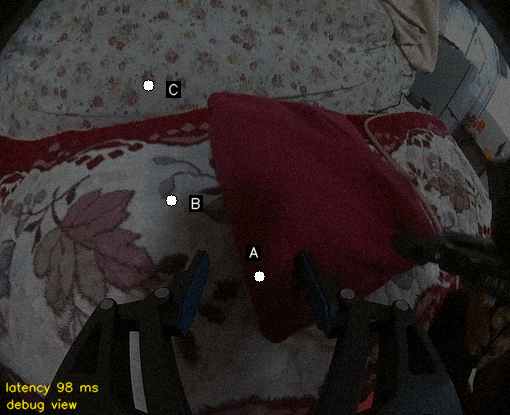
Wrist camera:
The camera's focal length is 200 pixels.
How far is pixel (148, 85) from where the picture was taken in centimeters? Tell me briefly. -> 27.3 cm from the camera.
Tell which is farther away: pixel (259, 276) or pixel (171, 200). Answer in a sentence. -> Pixel (171, 200) sits farther back.
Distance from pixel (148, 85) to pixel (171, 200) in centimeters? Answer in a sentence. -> It's about 26.4 cm.
